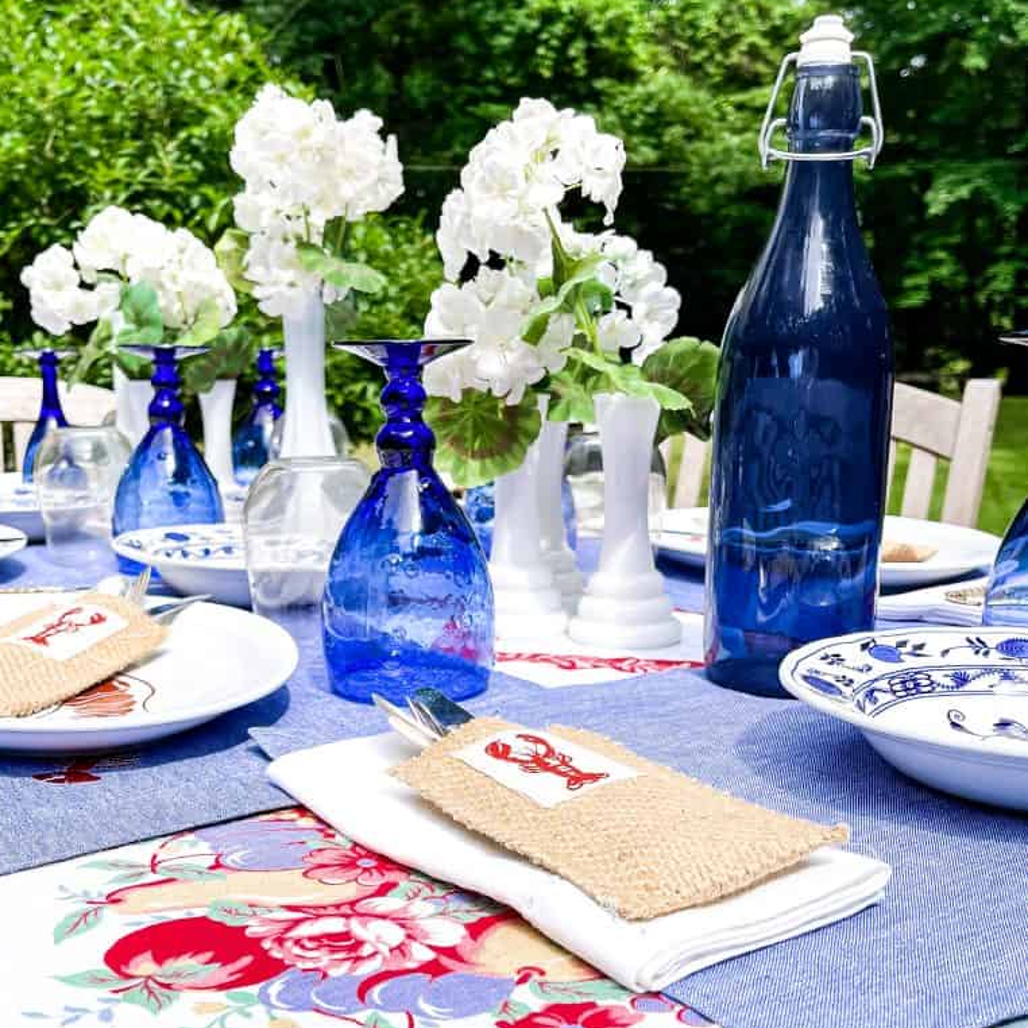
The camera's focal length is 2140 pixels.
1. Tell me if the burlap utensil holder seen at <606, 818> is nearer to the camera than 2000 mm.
Yes
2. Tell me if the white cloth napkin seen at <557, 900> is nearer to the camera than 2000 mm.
Yes
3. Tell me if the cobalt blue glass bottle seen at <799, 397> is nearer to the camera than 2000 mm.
Yes
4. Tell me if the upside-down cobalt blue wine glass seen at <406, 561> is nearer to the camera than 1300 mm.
Yes
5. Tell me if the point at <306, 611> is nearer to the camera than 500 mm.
No
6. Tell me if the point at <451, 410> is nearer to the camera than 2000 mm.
Yes
